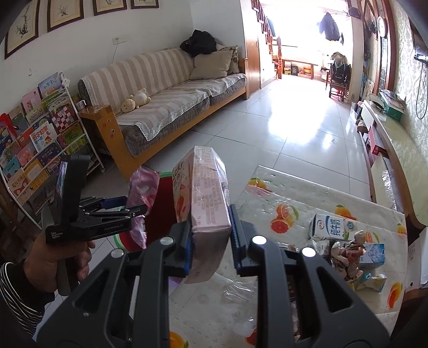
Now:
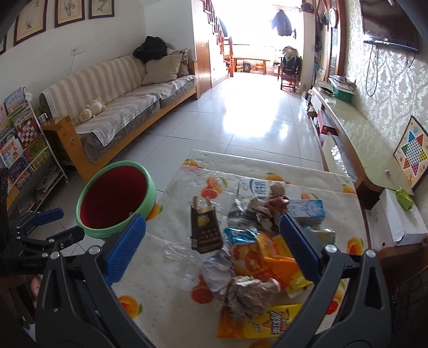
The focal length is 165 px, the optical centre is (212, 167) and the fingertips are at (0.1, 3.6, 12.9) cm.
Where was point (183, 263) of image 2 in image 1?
[244, 306]
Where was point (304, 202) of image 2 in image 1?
[370, 246]
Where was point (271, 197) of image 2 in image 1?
[352, 246]
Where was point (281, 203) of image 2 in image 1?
[360, 254]
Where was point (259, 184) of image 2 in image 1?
[334, 223]
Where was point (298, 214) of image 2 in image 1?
[364, 260]
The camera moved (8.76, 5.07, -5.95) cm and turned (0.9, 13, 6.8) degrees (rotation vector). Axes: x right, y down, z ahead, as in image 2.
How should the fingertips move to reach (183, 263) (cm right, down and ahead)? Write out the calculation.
Same point in image 1: (244, 306)
Lens distortion: too large to triangulate
Estimated depth ≈ 26.4 cm
Right of the camera ≈ -5.4 cm
Down from the camera ≈ 17.7 cm
From the fingertips = (right, down, depth) - fingertips = (-5.4, 17.7, 26.4) - (0.1, 3.6, 12.9) = (-5.5, 14.1, 13.5) cm
Between the fingers? no
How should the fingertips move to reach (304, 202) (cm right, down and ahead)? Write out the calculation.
Same point in image 1: (370, 246)
Lens distortion: too large to triangulate
Estimated depth ≈ 30.5 cm
Right of the camera ≈ 19.2 cm
Down from the camera ≈ 7.3 cm
From the fingertips = (right, down, depth) - fingertips = (19.2, 7.3, 30.5) - (0.1, 3.6, 12.9) = (19.1, 3.7, 17.6) cm
Between the fingers? no
